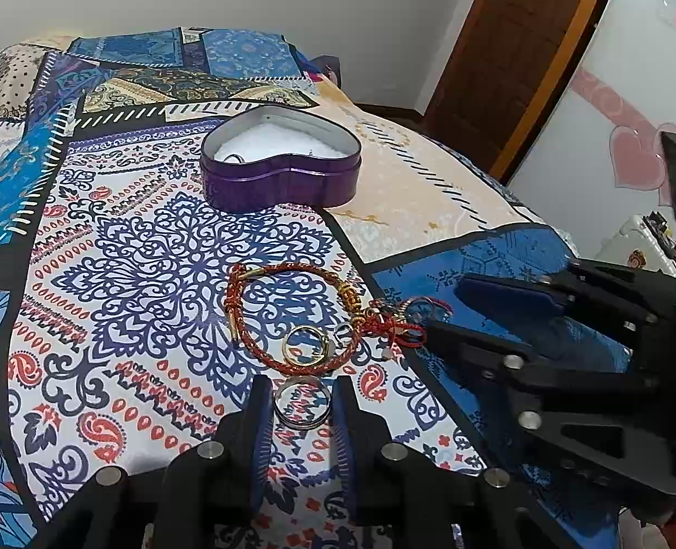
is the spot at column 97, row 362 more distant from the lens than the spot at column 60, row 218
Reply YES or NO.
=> NO.
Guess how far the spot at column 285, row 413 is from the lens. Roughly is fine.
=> 12 centimetres.
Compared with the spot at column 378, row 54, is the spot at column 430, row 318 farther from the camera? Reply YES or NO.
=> NO.
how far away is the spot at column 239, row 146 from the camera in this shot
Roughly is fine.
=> 21 centimetres.
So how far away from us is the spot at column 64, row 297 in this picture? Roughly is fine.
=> 11 centimetres.
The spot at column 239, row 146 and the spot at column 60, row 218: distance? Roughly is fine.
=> 12 centimetres.
